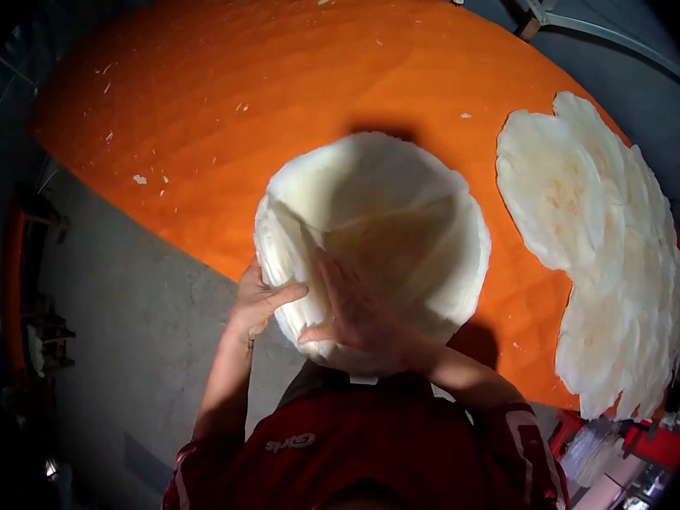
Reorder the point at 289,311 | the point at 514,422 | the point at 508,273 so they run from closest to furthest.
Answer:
1. the point at 514,422
2. the point at 289,311
3. the point at 508,273

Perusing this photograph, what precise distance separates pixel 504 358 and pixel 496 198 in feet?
1.060

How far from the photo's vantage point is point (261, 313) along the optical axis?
296mm

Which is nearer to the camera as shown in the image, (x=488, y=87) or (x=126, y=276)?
(x=488, y=87)

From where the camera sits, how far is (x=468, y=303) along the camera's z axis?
0.395m

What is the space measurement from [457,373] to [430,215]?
0.239 m

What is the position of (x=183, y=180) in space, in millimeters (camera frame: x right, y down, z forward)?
(-315, -149, 441)

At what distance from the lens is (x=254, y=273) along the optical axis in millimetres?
324

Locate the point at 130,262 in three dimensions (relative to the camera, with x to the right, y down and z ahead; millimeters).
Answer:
(-1348, 46, 1285)

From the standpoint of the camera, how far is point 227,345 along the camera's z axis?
284 millimetres

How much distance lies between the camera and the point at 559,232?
1.410 ft

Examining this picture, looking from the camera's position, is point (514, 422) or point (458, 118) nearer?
point (514, 422)

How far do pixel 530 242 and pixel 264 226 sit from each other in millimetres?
500

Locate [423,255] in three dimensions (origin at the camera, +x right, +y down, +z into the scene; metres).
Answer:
(0.129, 0.000, 0.387)

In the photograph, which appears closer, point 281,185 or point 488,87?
point 281,185

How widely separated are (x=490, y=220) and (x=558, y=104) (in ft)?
1.613

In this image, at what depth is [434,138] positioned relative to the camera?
1.423 ft

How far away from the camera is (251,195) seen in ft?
1.421

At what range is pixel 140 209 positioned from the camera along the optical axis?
17.34 inches

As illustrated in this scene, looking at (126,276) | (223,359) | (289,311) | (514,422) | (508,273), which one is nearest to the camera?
(514,422)

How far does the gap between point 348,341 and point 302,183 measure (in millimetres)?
242

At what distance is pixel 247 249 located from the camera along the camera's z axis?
16.45 inches

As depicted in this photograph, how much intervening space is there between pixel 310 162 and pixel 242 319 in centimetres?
26.0
